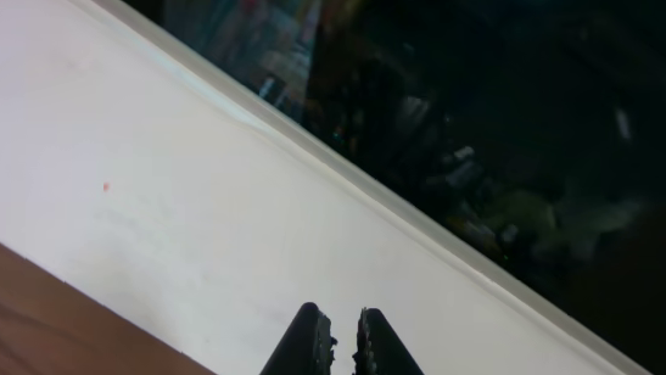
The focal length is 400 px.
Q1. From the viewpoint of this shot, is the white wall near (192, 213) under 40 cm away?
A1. no

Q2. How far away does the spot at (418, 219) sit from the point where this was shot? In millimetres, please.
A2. 524 mm

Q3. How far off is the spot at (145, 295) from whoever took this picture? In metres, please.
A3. 0.561 m

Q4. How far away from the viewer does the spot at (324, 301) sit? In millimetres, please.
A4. 544 mm

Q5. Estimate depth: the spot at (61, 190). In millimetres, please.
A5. 525 mm

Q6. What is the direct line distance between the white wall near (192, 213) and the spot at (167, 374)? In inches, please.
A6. 9.0 in

